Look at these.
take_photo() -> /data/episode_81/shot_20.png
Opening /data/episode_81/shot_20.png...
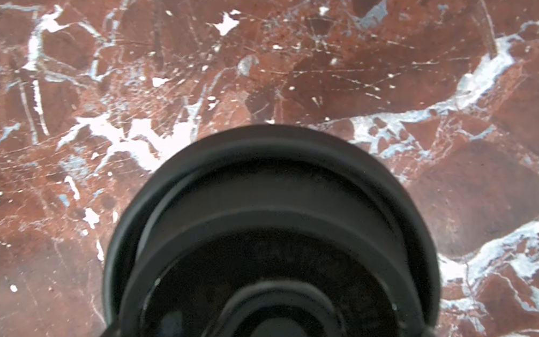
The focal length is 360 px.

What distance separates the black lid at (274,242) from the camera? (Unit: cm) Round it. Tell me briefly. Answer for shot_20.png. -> 8 centimetres.
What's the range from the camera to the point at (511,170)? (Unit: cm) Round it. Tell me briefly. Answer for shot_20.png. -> Roughly 19 centimetres from the viewpoint.
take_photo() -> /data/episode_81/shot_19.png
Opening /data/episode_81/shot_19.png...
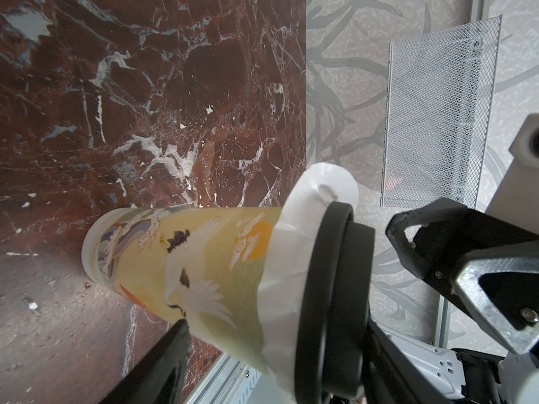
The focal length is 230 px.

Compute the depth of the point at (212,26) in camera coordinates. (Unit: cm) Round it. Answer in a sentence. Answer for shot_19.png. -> It's about 27 centimetres away.
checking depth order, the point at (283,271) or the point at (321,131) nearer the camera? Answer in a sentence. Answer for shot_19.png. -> The point at (283,271) is closer.
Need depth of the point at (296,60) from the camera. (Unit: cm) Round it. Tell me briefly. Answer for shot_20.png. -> Roughly 19 centimetres.
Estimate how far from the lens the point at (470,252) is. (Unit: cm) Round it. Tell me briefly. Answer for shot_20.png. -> Close to 21 centimetres.
